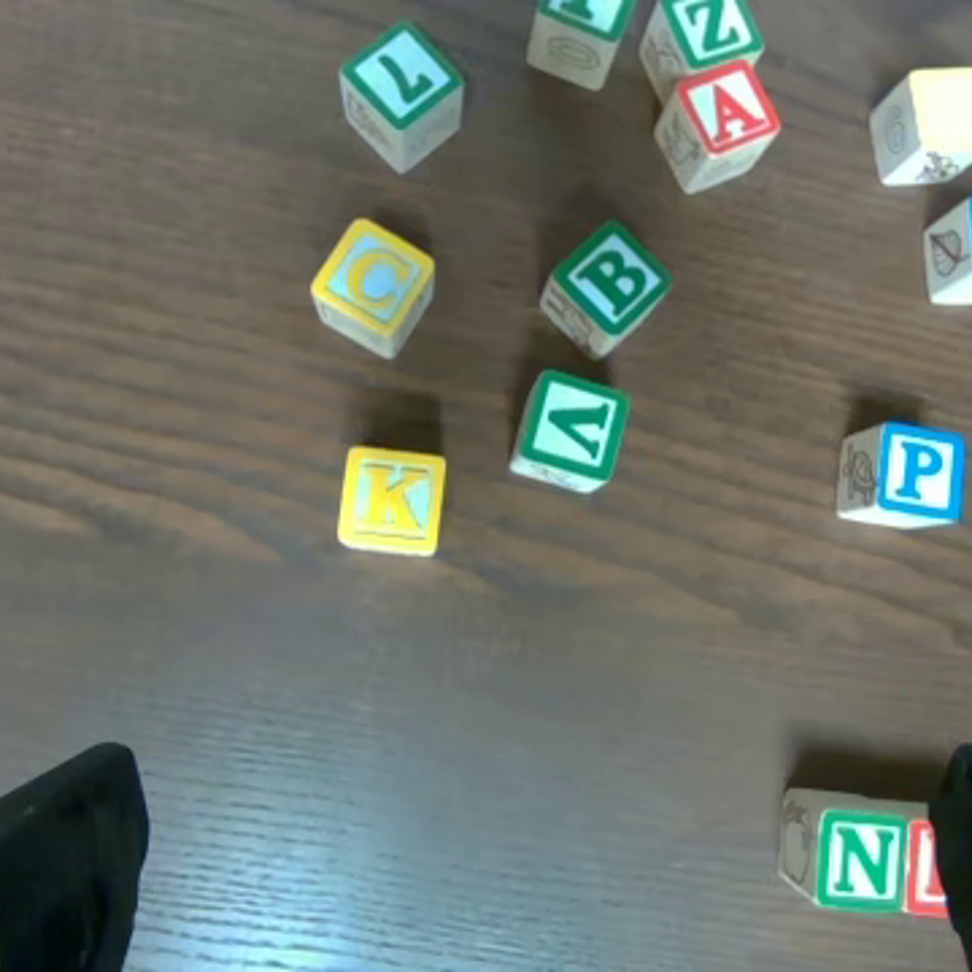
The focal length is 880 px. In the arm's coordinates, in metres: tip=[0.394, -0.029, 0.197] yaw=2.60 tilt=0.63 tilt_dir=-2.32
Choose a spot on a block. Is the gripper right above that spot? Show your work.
Block: pixel (403, 85)
Where the gripper would land: (438, 679)
Offset right in the picture ≈ -0.019 m
Offset up in the picture ≈ 0.192 m
Picture right, in the arm's axes = (cos(yaw), sin(yaw)) = (cos(2.60), sin(2.60)) = (-0.857, 0.516)
Picture up, in the arm's axes = (-sin(yaw), cos(yaw)) = (-0.516, -0.857)
Move = offset right × picture right + offset up × picture up = -0.019 × (-0.857, 0.516) + 0.192 × (-0.516, -0.857) = (-0.083, -0.174) m
New position = tip + move = (0.394, -0.029) + (-0.083, -0.174) = (0.311, -0.203) m
Distance to move = √((-0.083)² + (-0.174)²) = 0.193 m
Lined up (within 0.02 m)? 0.193 ≥ 0.02, so no
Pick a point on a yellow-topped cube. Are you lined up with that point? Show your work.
Yellow-topped cube: pixel (392, 495)
Where the gripper would land: (438, 679)
Offset right in the picture ≈ -0.017 m
Offset up in the picture ≈ 0.056 m
Picture right, in the arm's axes = (cos(yaw), sin(yaw)) = (cos(2.60), sin(2.60)) = (-0.857, 0.516)
Picture up, in the arm's axes = (-sin(yaw), cos(yaw)) = (-0.516, -0.857)
Move = offset right × picture right + offset up × picture up = -0.017 × (-0.857, 0.516) + 0.056 × (-0.516, -0.857) = (-0.014, -0.057) m
New position = tip + move = (0.394, -0.029) + (-0.014, -0.057) = (0.380, -0.086) m
Distance to move = √((-0.014)² + (-0.057)²) = 0.059 m
Lined up (within 0.02 m)? 0.059 ≥ 0.02, so no
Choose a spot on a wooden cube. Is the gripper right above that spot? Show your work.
Wooden cube: pixel (932, 122)
Where the gripper would land: (438, 679)
Offset right in the picture ≈ 0.167 m
Offset up in the picture ≈ 0.195 m
Picture right, in the arm's axes = (cos(yaw), sin(yaw)) = (cos(2.60), sin(2.60)) = (-0.857, 0.516)
Picture up, in the arm's axes = (-sin(yaw), cos(yaw)) = (-0.516, -0.857)
Move = offset right × picture right + offset up × picture up = 0.167 × (-0.857, 0.516) + 0.195 × (-0.516, -0.857) = (-0.244, -0.081) m
New position = tip + move = (0.394, -0.029) + (-0.244, -0.081) = (0.150, -0.110) m
Distance to move = √((-0.244)² + (-0.081)²) = 0.257 m
Lined up (within 0.02 m)? 0.257 ≥ 0.02, so no
